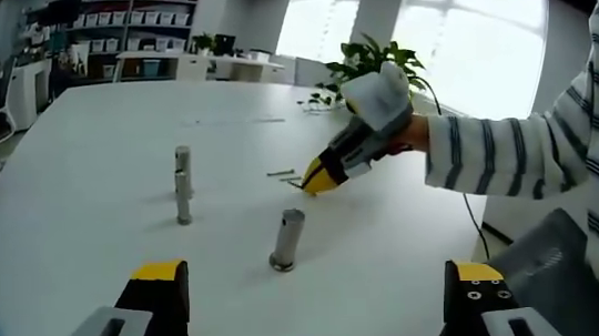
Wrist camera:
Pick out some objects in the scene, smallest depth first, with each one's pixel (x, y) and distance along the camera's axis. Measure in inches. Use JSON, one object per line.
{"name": "metal cylinder", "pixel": [282, 258], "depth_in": 8.1}
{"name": "metal cylinder", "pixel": [184, 217], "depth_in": 8.8}
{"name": "metal cylinder", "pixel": [182, 153], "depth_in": 9.3}
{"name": "green potted plant", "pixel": [359, 59], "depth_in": 35.3}
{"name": "green potted plant", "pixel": [203, 43], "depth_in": 106.0}
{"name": "white storage bin", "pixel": [132, 44], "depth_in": 129.3}
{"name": "white desk", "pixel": [249, 70], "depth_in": 132.0}
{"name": "white storage bin", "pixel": [165, 18], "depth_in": 136.6}
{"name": "white storage bin", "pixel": [181, 19], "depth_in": 145.8}

